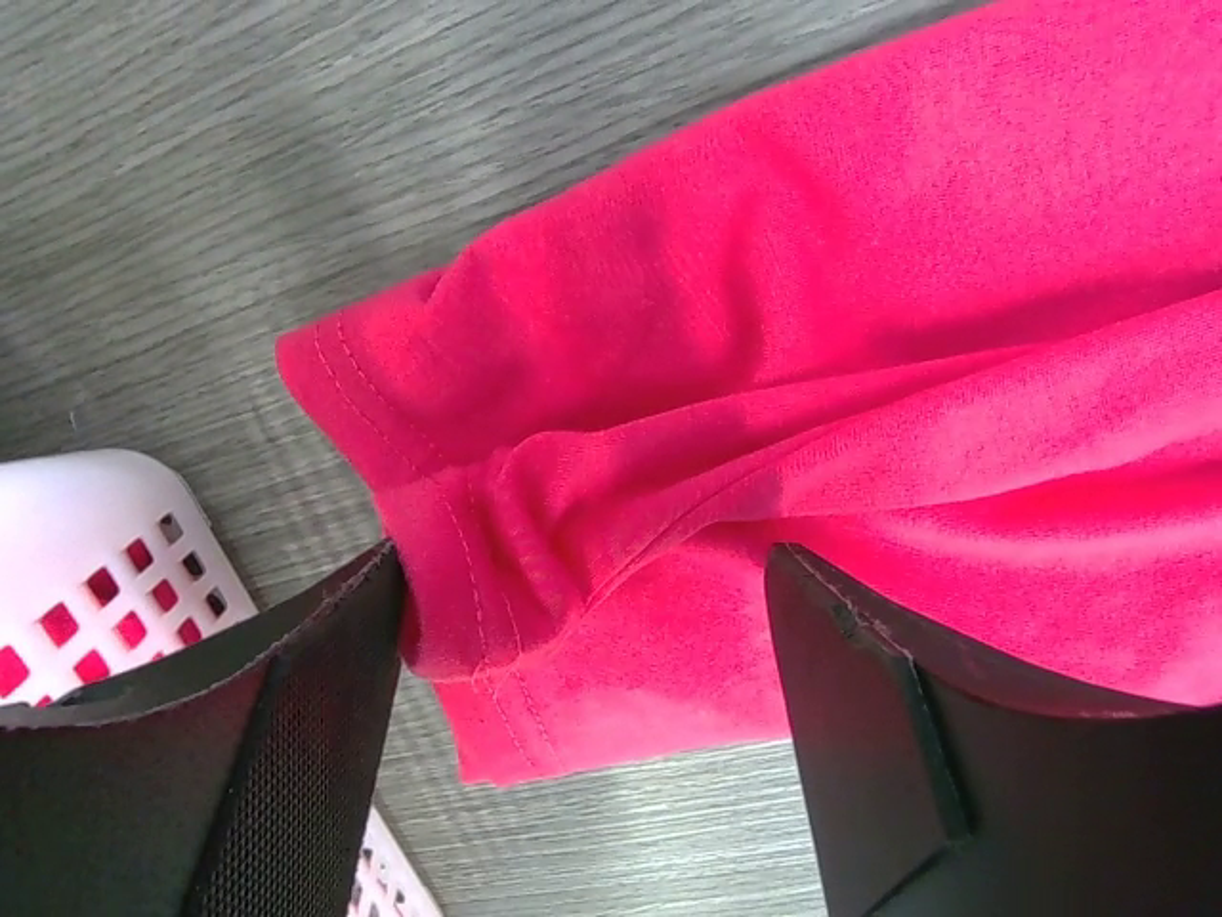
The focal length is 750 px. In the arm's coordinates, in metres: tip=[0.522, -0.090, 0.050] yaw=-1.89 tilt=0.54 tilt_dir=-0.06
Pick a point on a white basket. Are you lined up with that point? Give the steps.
White basket: pixel (117, 574)
Where the gripper would land: (596, 554)
Gap right in the picture ≈ -0.092 m
Gap up in the picture ≈ -0.002 m
Picture right, in the arm's axes = (cos(yaw), sin(yaw)) = (cos(-1.89), sin(-1.89)) = (-0.314, -0.949)
Picture up, in the arm's axes = (-sin(yaw), cos(yaw)) = (0.949, -0.314)
Move = gap right × picture right + gap up × picture up = -0.092 × (-0.314, -0.949) + (-0.002) × (0.949, -0.314) = (0.027, 0.088) m
Goal = tip + move = (0.522, -0.090) + (0.027, 0.088) = (0.549, -0.002) m
Length of the move = √(0.027² + 0.088²) = 0.092 m
Lined up (within 0.02 m)? 0.092 ≥ 0.02, so no
